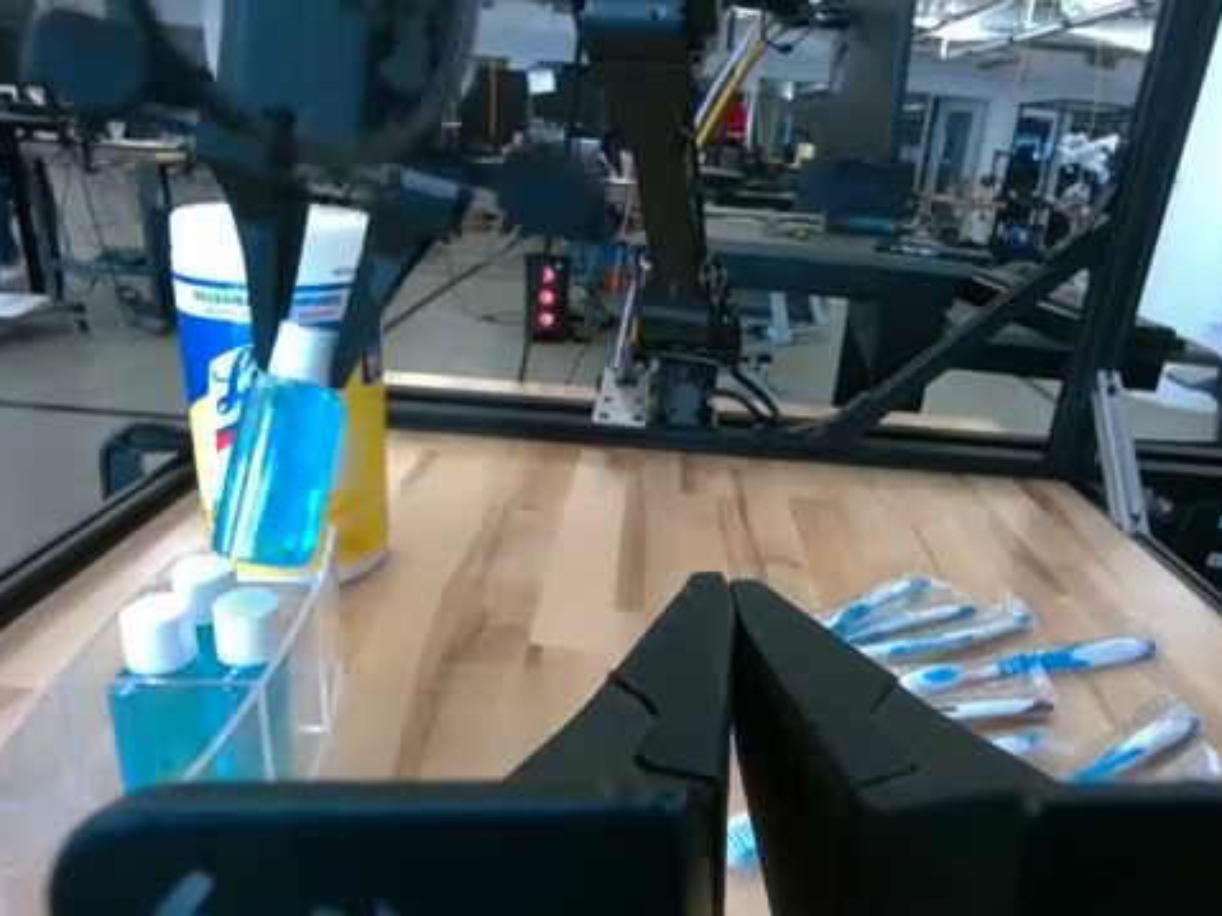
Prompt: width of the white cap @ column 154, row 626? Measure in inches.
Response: 0.9 inches

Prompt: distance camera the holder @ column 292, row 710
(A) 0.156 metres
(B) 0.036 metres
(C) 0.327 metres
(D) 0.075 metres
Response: C

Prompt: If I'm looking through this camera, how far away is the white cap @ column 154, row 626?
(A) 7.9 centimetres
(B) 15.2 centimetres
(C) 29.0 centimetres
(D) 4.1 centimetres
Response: C

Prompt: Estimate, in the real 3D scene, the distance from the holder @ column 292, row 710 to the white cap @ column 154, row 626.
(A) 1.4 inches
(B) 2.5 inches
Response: B

